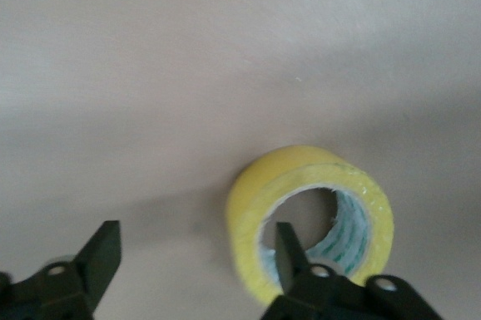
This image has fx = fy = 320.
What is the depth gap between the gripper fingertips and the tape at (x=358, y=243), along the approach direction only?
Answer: Approx. 0.058 m.
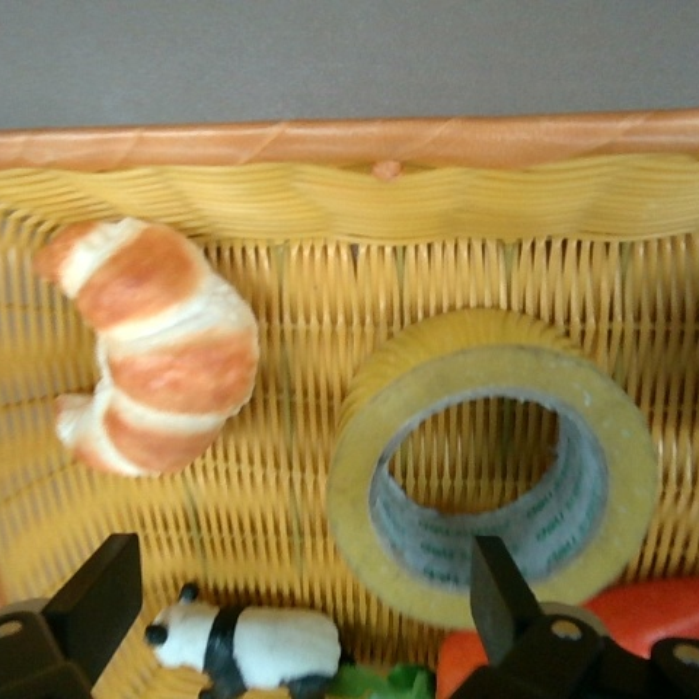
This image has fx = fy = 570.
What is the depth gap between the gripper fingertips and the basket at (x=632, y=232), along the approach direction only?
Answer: Approx. 0.044 m.
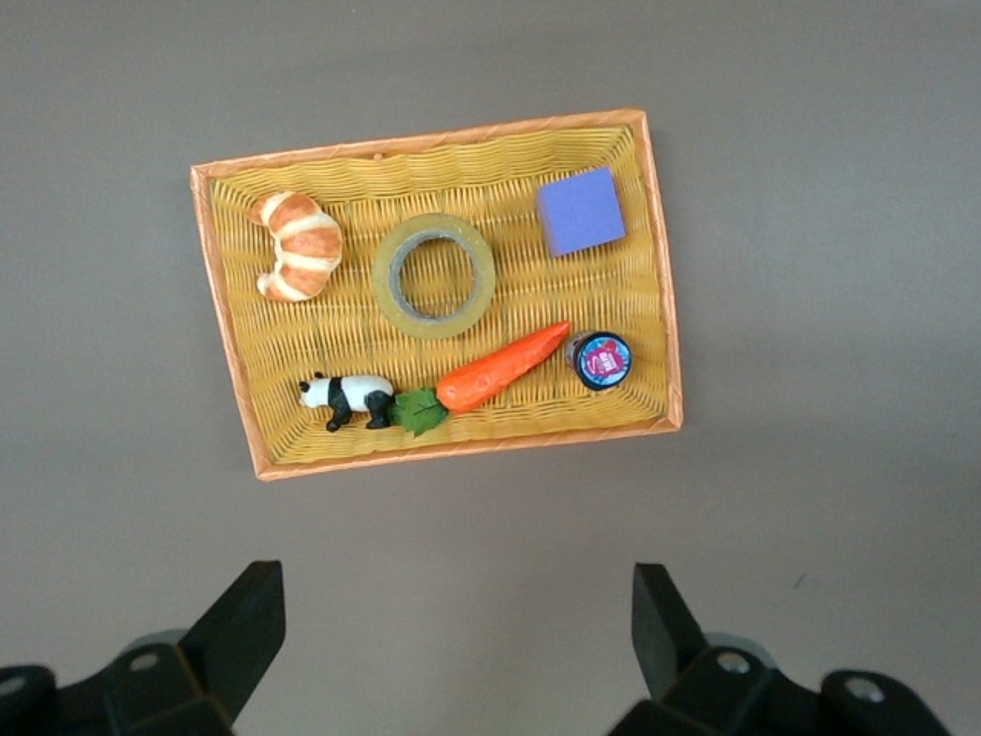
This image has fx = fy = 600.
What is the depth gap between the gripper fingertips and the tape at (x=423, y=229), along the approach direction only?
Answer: Approx. 0.371 m.
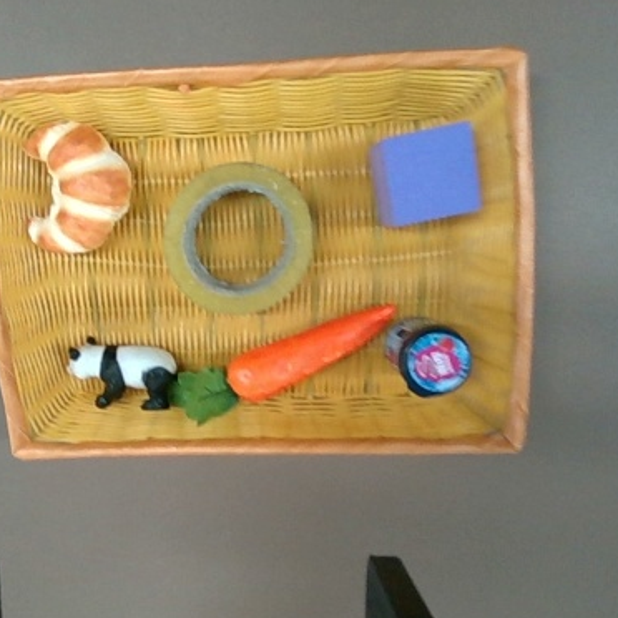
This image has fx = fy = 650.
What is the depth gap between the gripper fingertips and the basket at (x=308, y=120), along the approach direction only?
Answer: Approx. 0.343 m.
